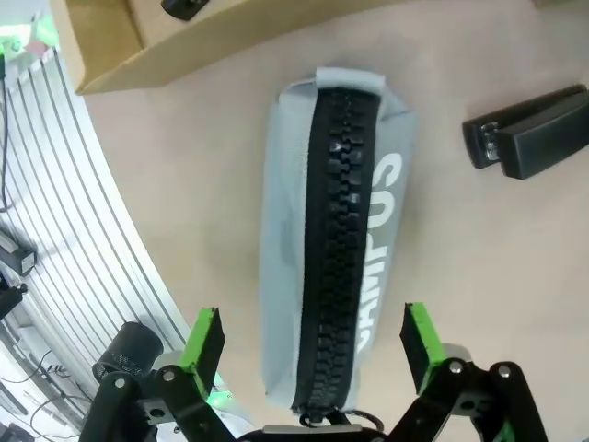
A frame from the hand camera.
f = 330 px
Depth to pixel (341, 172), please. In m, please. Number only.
0.129
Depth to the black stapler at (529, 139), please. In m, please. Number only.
0.142
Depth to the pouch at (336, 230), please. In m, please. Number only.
0.137
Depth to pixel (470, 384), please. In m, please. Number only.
0.083
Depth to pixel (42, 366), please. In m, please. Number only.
0.512
